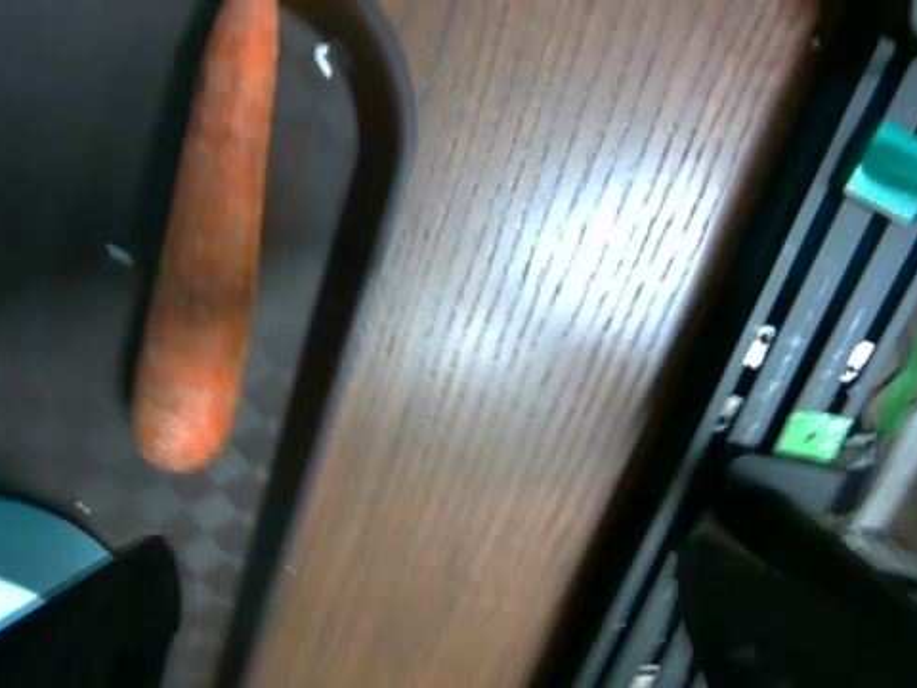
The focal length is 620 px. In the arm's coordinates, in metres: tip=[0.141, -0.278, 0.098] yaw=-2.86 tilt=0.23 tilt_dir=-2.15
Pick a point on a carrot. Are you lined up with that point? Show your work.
Carrot: at (199, 316)
Going straight down, the gripper lands at: (360, 349)
Error right in the picture ≈ -0.043 m
Error up in the picture ≈ 0.021 m
Picture right, in the arm's axes = (cos(yaw), sin(yaw)) = (cos(-2.86), sin(-2.86)) = (-0.961, -0.278)
Picture up, in the arm's axes = (-sin(yaw), cos(yaw)) = (0.278, -0.961)
Move = error right * picture right + error up * picture up = -0.043 * (-0.961, -0.278) + 0.021 * (0.278, -0.961) = (0.047, -0.008) m
Goal = tip + move = (0.141, -0.278) + (0.047, -0.008) = (0.188, -0.286) m
Length of the move = sqrt(0.047^2 + (-0.008)^2) = 0.048 m
Lined up (within 0.02 m)? 0.048 >= 0.02, so no
